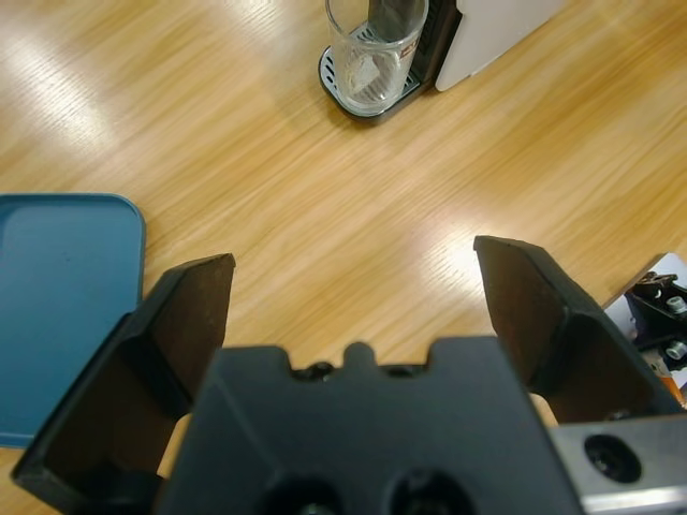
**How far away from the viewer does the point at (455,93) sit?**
33.2 centimeters from the camera.

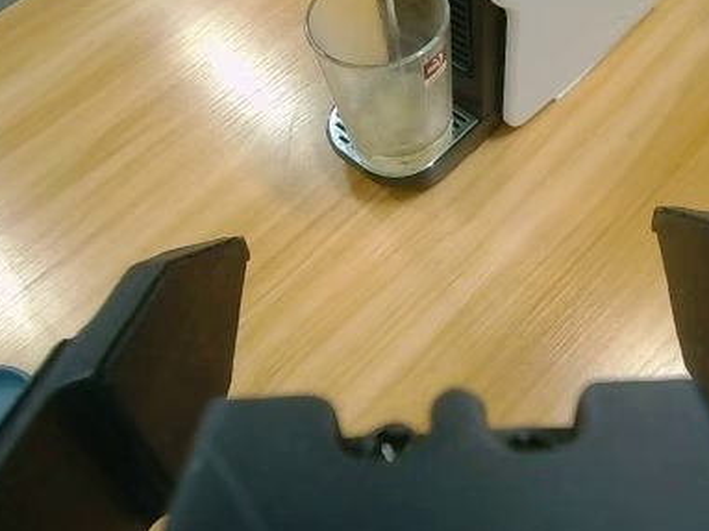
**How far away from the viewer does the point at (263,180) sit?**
38.1 centimeters from the camera.

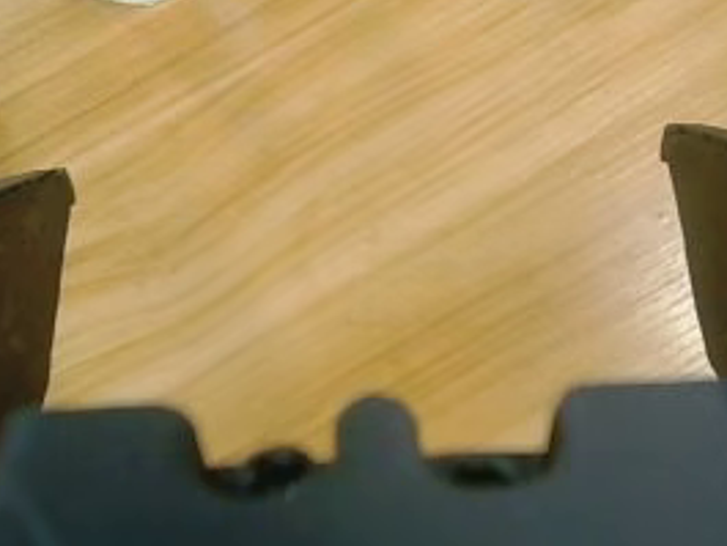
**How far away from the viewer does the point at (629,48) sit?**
29.8 centimeters from the camera.

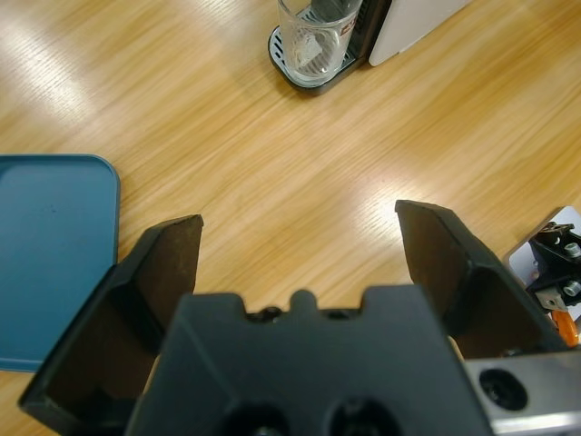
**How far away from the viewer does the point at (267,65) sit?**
32.0 centimeters from the camera.

